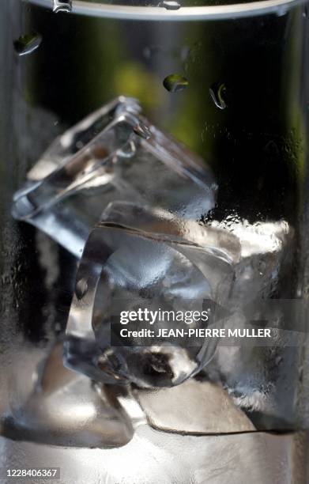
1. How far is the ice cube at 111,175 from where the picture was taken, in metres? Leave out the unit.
0.247
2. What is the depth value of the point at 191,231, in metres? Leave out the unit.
0.243
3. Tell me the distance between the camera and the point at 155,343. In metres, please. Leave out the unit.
0.244
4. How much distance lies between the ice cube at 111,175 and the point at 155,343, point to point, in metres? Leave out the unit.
0.035
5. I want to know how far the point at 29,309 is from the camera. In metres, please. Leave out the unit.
0.248
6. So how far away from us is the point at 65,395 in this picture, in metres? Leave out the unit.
0.247
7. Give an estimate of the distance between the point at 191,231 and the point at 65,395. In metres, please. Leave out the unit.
0.042
